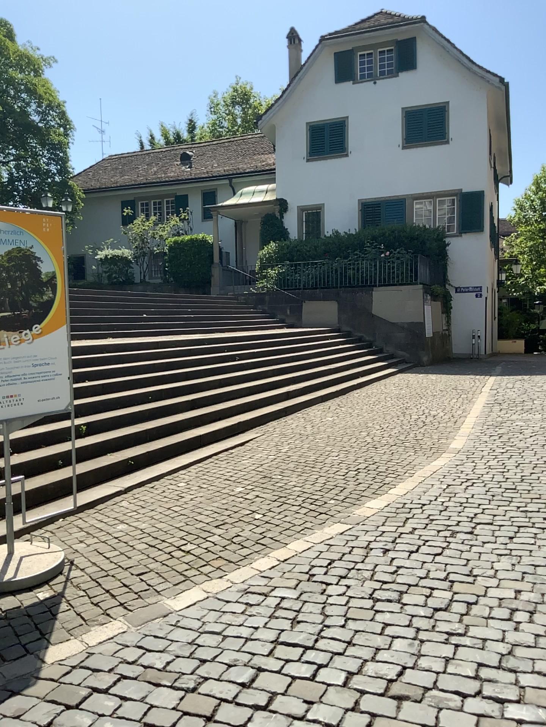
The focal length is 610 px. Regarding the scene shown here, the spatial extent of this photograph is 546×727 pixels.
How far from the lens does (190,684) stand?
2.61 m

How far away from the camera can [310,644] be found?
2.89m

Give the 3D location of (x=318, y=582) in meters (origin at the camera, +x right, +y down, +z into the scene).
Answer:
(0.26, 1.31, 3.60)

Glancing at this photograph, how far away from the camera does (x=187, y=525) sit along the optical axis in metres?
4.45

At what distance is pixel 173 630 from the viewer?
122 inches

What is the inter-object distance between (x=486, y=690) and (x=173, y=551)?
7.30ft

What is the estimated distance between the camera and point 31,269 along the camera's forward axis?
3.87 metres

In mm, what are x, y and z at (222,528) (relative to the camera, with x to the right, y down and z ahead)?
(-382, 1219, 4426)

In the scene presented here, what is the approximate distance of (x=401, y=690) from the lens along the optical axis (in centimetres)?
253

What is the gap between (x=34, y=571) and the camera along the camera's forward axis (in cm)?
368

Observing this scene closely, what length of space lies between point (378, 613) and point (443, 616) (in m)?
0.33

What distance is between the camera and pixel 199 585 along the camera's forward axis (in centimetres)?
366

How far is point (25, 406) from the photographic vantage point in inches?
153

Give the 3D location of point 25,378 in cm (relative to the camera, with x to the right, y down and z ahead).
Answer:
(-159, 10, 387)
